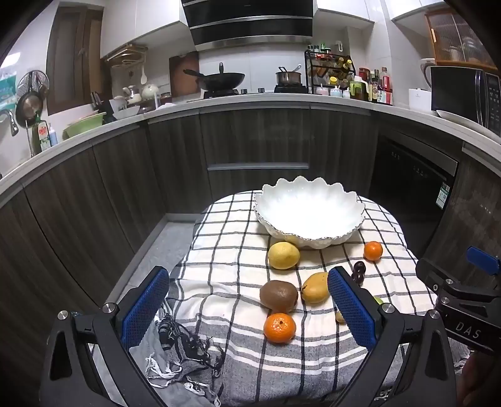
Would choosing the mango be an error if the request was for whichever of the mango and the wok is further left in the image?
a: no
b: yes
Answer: b
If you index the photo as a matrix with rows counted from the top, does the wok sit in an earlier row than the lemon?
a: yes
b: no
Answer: a
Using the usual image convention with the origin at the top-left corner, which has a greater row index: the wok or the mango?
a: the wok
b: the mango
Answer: b
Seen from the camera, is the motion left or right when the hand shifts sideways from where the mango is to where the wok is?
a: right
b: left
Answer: b
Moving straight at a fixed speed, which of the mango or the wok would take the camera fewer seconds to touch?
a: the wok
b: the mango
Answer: b
